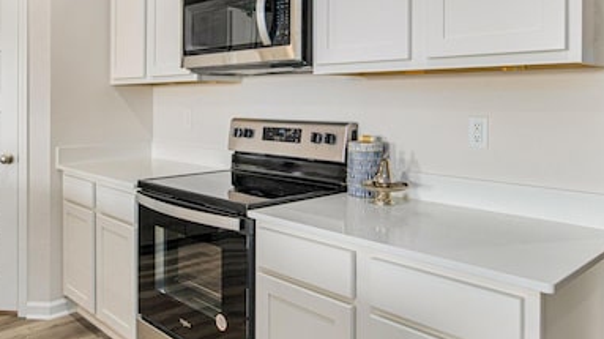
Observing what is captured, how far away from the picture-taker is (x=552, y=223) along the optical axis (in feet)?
5.80

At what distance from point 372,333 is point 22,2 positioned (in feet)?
8.79

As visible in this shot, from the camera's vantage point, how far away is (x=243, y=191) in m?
2.19

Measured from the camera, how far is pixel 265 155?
103 inches

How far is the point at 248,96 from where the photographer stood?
2.80m

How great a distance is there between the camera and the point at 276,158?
256cm

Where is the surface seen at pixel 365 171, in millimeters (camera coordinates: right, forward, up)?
(226, 2089, -5)

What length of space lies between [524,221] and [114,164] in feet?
7.10

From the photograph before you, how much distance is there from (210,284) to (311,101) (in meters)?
0.92

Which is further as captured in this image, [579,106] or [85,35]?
[85,35]

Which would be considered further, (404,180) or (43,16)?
(43,16)

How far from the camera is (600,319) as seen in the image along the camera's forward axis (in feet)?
5.37

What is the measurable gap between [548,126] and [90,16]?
8.36 feet

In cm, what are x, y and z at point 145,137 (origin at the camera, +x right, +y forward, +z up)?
(-99, 343, 20)

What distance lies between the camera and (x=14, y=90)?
3015 millimetres

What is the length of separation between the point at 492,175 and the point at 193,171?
150cm

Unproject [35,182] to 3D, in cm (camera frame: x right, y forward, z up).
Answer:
(-154, 307, -7)

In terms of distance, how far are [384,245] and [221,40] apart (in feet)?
4.21

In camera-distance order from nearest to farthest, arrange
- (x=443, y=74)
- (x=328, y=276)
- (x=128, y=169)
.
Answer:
(x=328, y=276)
(x=443, y=74)
(x=128, y=169)

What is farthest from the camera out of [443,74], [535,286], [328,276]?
[443,74]

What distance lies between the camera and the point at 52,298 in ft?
10.2

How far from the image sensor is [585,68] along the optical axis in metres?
1.70

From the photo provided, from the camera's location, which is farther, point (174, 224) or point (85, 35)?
point (85, 35)
